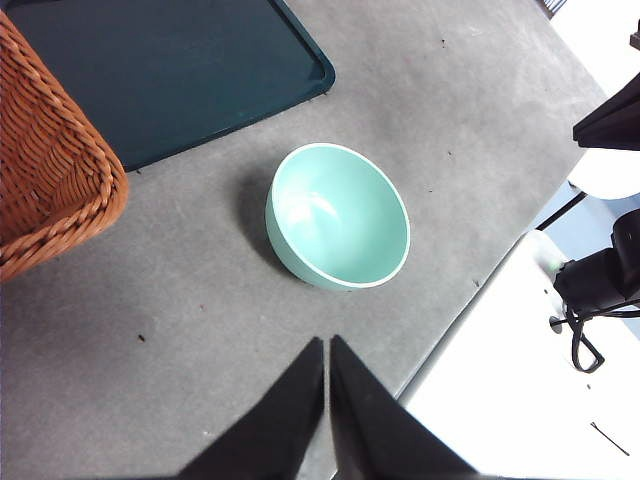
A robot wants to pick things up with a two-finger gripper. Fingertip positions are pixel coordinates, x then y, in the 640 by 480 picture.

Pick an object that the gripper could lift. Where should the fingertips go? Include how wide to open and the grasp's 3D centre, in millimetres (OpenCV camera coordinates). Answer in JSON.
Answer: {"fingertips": [[327, 225], [405, 283]], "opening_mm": 84, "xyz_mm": [33, 12, 375]}

